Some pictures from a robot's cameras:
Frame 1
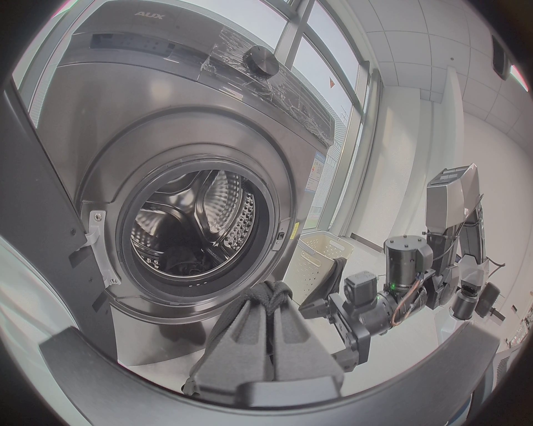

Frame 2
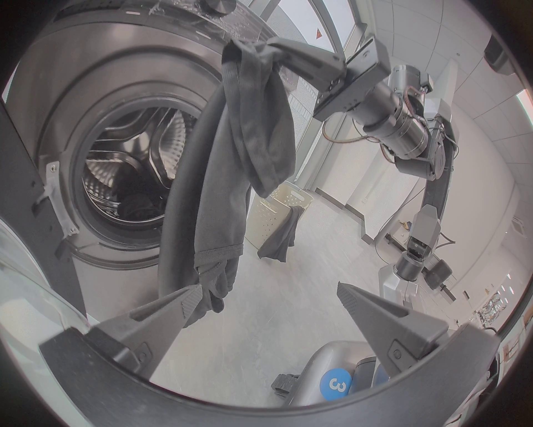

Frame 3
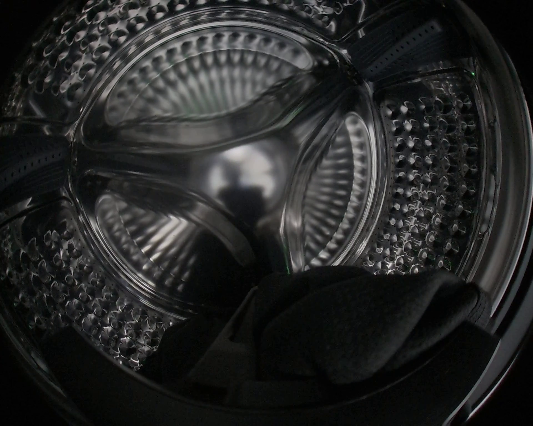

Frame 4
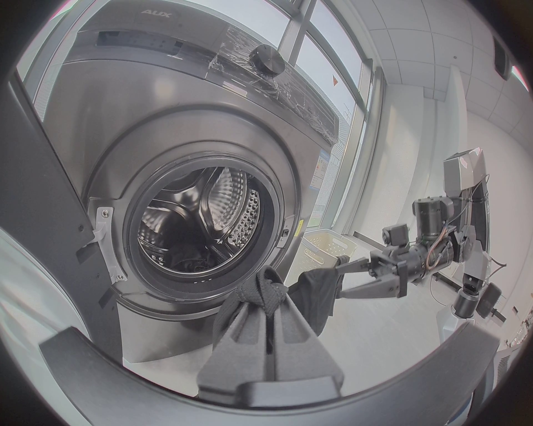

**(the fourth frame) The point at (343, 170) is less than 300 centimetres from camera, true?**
yes

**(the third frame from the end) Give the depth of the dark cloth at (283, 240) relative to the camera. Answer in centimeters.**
72.7

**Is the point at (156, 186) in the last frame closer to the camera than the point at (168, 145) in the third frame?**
no

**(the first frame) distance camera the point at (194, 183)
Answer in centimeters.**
45.7

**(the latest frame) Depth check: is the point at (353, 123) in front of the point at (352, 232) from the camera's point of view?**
yes

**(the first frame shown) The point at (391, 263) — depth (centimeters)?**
14.4

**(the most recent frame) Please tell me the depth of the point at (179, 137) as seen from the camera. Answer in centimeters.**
16.0

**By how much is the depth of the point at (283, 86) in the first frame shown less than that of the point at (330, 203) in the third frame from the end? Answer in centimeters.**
214.5

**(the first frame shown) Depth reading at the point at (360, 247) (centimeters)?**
194.4

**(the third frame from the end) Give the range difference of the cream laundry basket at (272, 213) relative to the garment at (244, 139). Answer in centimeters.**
61.0

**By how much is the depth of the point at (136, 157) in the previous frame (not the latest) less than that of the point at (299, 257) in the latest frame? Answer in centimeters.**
59.0

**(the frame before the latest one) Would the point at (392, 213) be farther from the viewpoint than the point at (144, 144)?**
yes

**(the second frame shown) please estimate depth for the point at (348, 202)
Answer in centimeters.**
242.3

